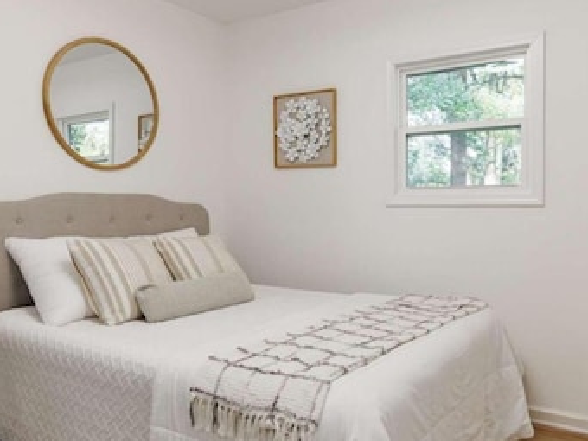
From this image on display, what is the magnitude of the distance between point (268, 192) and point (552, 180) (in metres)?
1.87

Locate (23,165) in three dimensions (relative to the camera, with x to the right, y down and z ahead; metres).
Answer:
(-1.40, -0.29, 2.81)

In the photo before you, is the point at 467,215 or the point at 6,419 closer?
the point at 6,419

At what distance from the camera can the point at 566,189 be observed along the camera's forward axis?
8.73 ft

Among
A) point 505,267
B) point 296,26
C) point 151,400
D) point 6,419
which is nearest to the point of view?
point 151,400

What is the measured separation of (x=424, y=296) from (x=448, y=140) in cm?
95

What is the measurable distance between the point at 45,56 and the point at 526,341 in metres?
3.00

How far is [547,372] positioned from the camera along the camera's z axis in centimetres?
276

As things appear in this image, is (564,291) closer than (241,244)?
Yes

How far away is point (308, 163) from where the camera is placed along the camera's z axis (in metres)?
3.56

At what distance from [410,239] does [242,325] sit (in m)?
1.29

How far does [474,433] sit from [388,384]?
755 millimetres

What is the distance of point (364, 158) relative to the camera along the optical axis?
3338 millimetres

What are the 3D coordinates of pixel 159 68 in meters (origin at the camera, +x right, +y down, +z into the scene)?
(-0.88, -1.01, 3.50)

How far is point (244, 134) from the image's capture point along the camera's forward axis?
3903 mm

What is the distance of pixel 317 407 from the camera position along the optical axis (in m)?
1.46

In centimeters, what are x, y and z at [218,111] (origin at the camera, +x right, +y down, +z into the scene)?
(-55, -82, 396)

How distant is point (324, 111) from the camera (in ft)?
11.4

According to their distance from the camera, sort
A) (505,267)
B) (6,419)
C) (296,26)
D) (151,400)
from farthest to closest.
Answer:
(296,26), (505,267), (6,419), (151,400)

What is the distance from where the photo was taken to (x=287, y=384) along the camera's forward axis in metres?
1.55

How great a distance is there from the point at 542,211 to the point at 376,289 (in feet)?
3.54

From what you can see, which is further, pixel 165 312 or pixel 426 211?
pixel 426 211

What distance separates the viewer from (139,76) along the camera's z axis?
336 centimetres
